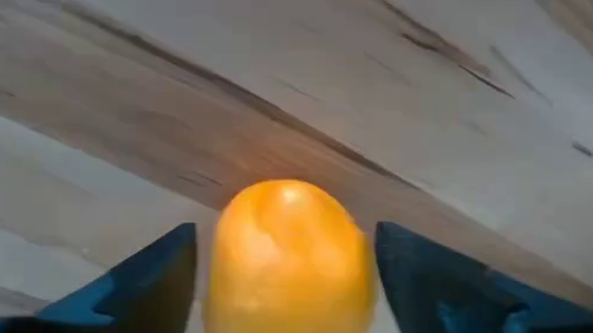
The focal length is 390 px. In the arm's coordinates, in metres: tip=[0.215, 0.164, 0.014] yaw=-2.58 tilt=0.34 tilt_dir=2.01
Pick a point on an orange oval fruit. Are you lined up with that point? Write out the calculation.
Orange oval fruit: at (285, 273)
Spot straight below the gripper: (294, 238)
Error right in the picture ≈ -0.002 m
Error up in the picture ≈ 0.004 m
Picture right, in the arm's axes = (cos(yaw), sin(yaw)) = (cos(-2.58), sin(-2.58)) = (-0.846, -0.533)
Picture up, in the arm's axes = (-sin(yaw), cos(yaw)) = (0.533, -0.846)
Move = error right · picture right + error up · picture up = -0.002 · (-0.846, -0.533) + 0.004 · (0.533, -0.846) = (0.004, -0.002) m
New position = tip + move = (0.215, 0.164) + (0.004, -0.002) = (0.219, 0.162) m
Length of the move = √(0.004² + (-0.002)²) = 0.004 m
Lined up (within 0.02 m)? 0.004 < 0.02, so yes
